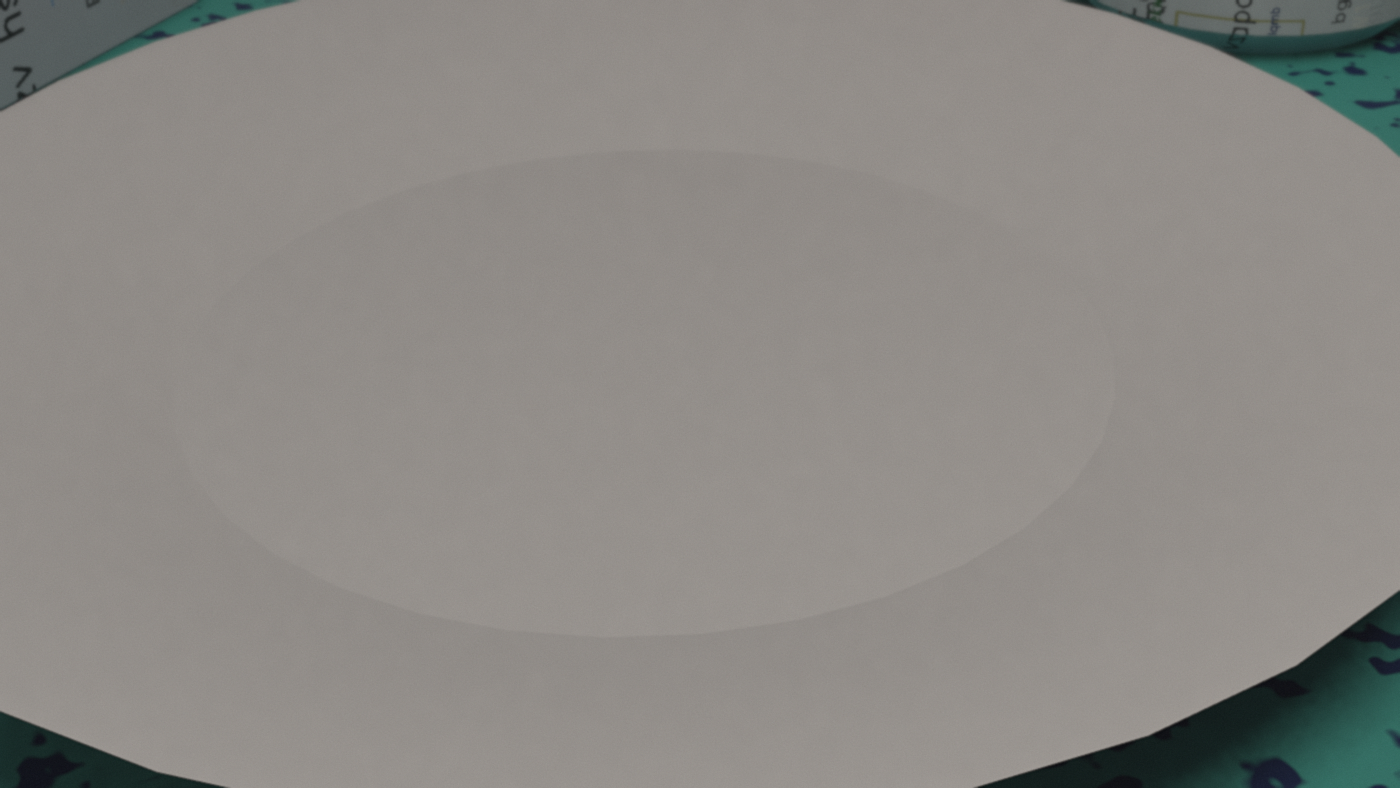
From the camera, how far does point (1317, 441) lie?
10.33 inches

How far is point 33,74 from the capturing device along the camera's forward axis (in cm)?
38.8

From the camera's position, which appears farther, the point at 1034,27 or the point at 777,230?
the point at 1034,27

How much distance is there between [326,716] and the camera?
221mm

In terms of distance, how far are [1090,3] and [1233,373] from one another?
0.151 metres

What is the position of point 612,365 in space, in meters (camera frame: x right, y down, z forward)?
(-0.012, -0.004, 0.299)

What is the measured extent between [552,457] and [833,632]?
0.170ft

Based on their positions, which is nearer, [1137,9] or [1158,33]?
[1158,33]

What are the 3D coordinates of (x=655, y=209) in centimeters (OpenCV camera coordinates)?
(-0.7, -2.8, 33.8)

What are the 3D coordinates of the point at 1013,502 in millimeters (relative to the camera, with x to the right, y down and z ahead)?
(38, 13, 269)

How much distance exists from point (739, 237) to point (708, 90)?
0.044 m

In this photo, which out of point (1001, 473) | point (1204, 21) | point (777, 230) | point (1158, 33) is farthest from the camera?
point (1204, 21)

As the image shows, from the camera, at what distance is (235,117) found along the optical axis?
349 mm

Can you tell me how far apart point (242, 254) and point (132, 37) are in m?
0.103

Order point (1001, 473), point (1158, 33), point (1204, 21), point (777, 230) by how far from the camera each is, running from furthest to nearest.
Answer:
point (1204, 21) > point (1158, 33) > point (777, 230) > point (1001, 473)

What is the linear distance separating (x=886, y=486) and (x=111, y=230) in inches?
4.88

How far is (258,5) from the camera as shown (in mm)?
423

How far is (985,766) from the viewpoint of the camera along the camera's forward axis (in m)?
0.206

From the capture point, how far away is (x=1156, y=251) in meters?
0.315

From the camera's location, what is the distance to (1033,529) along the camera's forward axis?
0.263 m

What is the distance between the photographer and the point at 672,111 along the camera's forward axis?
361mm

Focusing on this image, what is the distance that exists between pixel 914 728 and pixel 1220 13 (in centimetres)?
20.9
